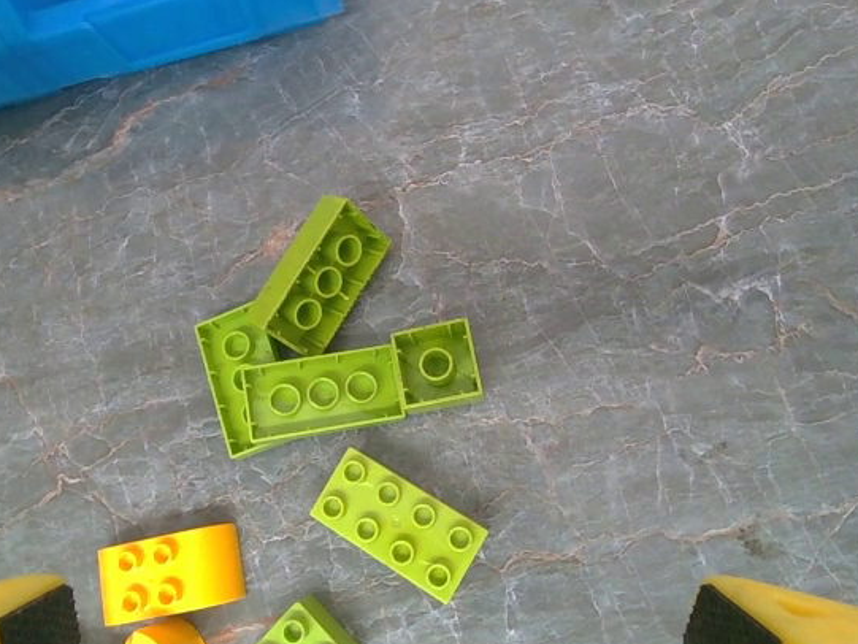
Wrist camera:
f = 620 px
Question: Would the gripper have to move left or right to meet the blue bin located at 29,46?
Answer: Left.

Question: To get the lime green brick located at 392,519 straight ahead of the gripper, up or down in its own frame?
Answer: Down.

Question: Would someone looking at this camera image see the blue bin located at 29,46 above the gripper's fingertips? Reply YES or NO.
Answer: YES.

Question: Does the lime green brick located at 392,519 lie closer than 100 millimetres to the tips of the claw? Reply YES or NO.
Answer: NO.

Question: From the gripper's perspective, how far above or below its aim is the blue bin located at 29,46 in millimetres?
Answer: 83 millimetres up.

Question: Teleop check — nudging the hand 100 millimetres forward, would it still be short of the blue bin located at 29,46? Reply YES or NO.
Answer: YES.

